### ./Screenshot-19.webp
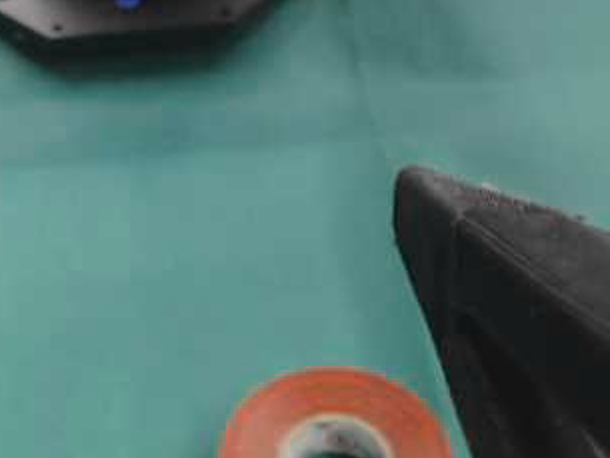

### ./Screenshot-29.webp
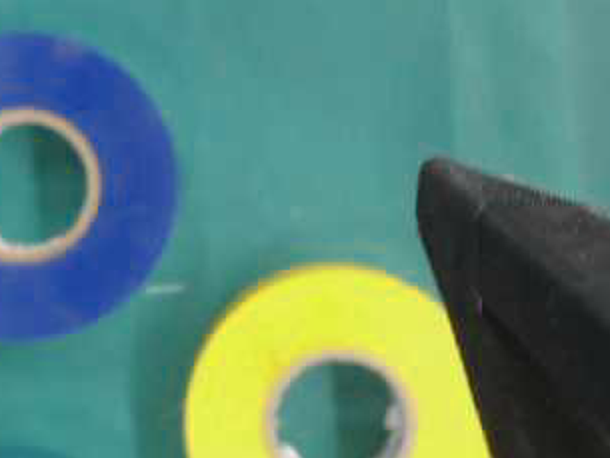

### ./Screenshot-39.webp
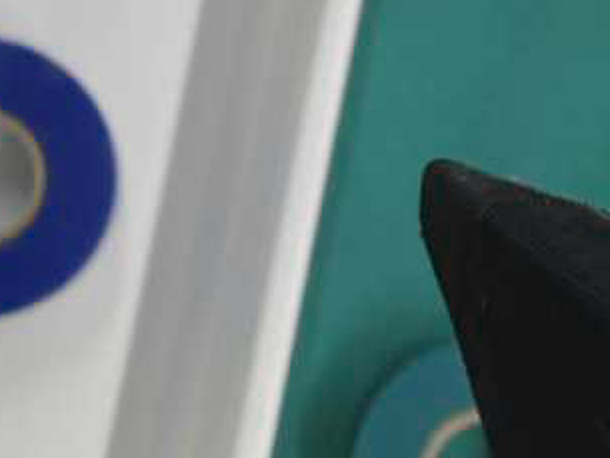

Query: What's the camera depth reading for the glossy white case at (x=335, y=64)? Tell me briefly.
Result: The glossy white case at (x=335, y=64) sits about 31.5 centimeters away.
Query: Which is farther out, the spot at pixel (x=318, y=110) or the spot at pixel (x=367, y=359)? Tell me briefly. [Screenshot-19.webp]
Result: The spot at pixel (x=318, y=110) is deeper.
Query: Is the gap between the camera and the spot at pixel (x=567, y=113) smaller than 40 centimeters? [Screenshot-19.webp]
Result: No
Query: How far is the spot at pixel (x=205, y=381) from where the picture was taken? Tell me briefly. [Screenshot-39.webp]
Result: The depth is 33.7 centimeters.
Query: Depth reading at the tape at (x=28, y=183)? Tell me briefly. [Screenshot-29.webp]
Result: I'd say 32.2 centimeters.
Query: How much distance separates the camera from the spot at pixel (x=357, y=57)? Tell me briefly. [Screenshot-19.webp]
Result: 59.0 centimeters or so.
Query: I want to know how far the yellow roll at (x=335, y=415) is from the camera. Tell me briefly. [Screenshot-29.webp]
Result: Roughly 33.3 centimeters.
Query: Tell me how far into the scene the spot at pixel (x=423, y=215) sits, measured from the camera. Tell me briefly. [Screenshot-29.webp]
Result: The camera is 16.8 centimeters from the spot at pixel (x=423, y=215).
